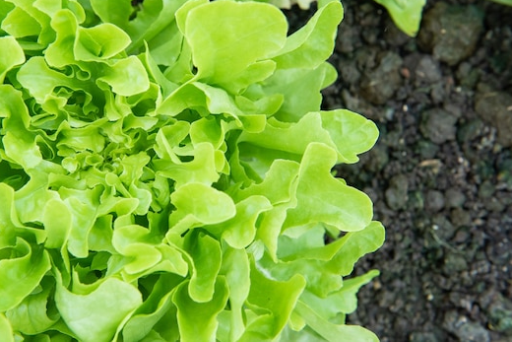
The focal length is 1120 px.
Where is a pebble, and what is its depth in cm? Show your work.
Position in the image: (451, 32)
Endpoints: (420, 45), (482, 17)
Span in the image = √((482 − 420)² + (45 − 17)²) = 68 px
Real span ≈ 3.8 cm
Depth = focal length × real span ÷ span in the image = 1120 × 3.8 ÷ 68 = 62.6 cm
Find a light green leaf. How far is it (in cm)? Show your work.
Position in the image: (232, 38)
Endpoints: (192, 51), (286, 21)
Span in the image = √((286 − 192)² + (51 − 21)²) = 99 px
Real span ≈ 4.1 cm
Depth = focal length × real span ÷ span in the image = 1120 × 4.1 ÷ 99 = 46.4 cm
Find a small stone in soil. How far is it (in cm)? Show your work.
Position in the image: (438, 125)
Endpoints: (422, 115), (454, 135)
Span in the image = √((454 − 422)² + (135 − 115)²) = 38 px
Real span ≈ 2.1 cm
Depth = focal length × real span ÷ span in the image = 1120 × 2.1 ÷ 38 = 61.9 cm
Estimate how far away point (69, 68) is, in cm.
48.8
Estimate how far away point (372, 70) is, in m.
0.630
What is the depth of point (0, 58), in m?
0.468
